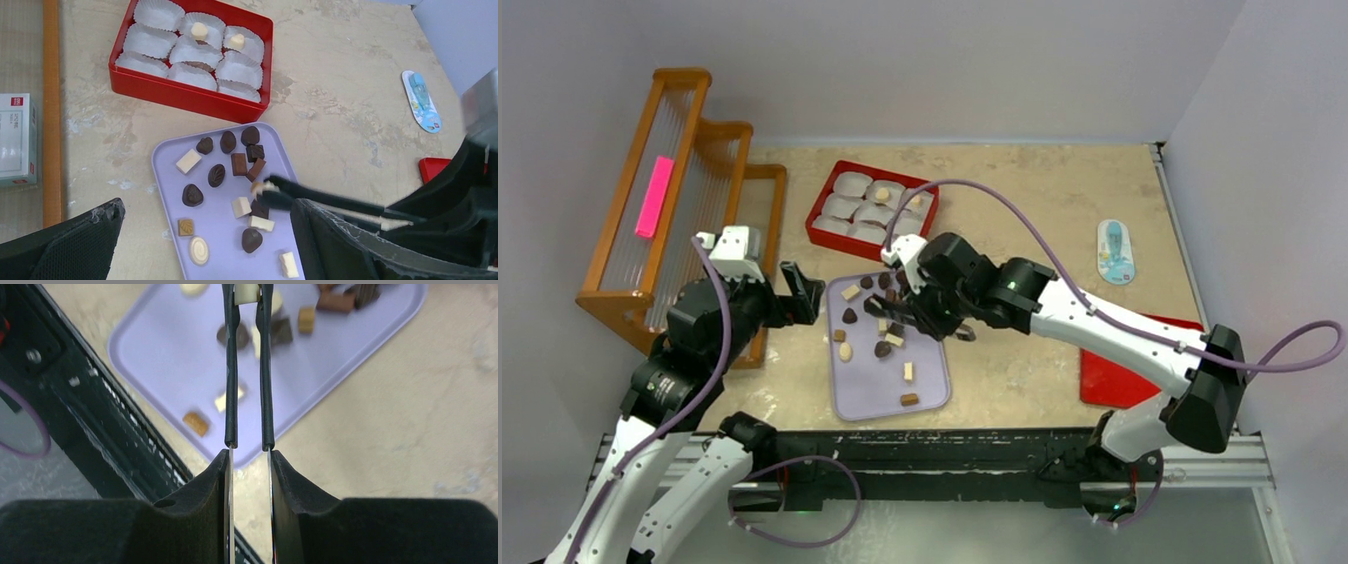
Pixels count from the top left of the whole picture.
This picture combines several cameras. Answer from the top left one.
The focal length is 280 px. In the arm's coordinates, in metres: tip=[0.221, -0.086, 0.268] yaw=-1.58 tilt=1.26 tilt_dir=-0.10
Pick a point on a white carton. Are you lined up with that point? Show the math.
White carton: at (0, 139)
Going straight down, the gripper lands at: (169, 251)
Offset right in the image ≈ -0.209 m
Offset up in the image ≈ 0.113 m
Image right, in the arm's axes = (cos(yaw), sin(yaw)) = (cos(-1.58), sin(-1.58)) = (-0.009, -1.000)
Image up, in the arm's axes = (-sin(yaw), cos(yaw)) = (1.000, -0.009)
Move = offset right × image right + offset up × image up = -0.209 × (-0.009, -1.000) + 0.113 × (1.000, -0.009) = (0.115, 0.208) m
Target = tip + move = (0.221, -0.086) + (0.115, 0.208) = (0.336, 0.122) m
Distance to move = √(0.115² + 0.208²) = 0.238 m
Lined up (within 0.02 m)? 0.238 ≥ 0.02, so no
